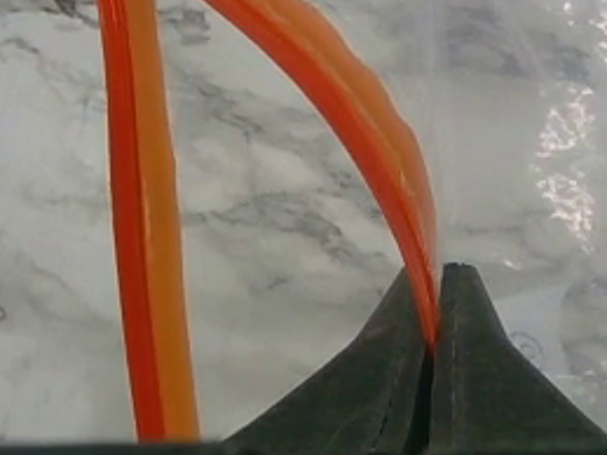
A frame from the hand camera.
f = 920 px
* **viewer distance to the point at (195, 29):** 0.298 m.
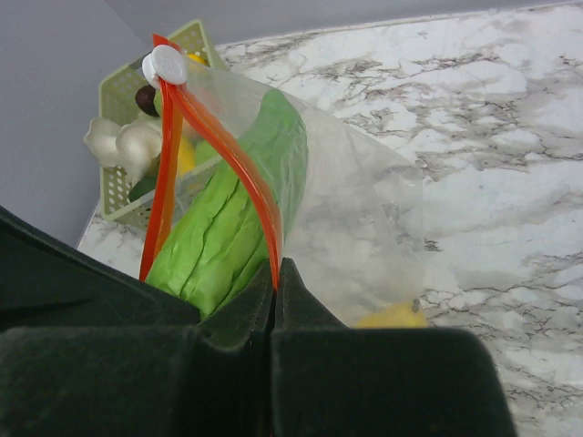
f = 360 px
* **viewer distance to the point at (539, 285):** 0.324 m.
